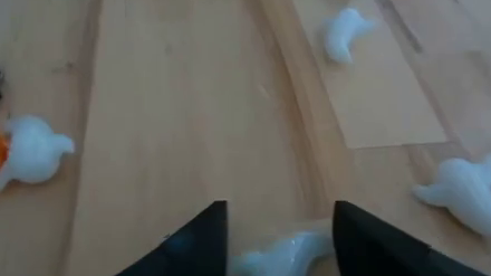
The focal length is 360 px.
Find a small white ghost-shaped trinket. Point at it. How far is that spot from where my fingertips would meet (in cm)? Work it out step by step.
Where the fingertips would meet: pixel (279, 216), depth ≈ 10.9 cm
Small white ghost-shaped trinket: pixel (458, 192), depth ≈ 11.4 cm
Ahead = object depth - fingertip depth = 11.4 - 10.9 = 0.5 cm
Right of the fingertips ≈ 5.7 cm
Down from the fingertips ≈ -0.6 cm
Straight-line distance = √(ahead² + right² + down²) = √(0.5² + 5.7² + (-0.6)²) = 5.8 cm
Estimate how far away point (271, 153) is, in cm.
12.1
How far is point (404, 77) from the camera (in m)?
0.15
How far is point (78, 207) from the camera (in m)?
0.10
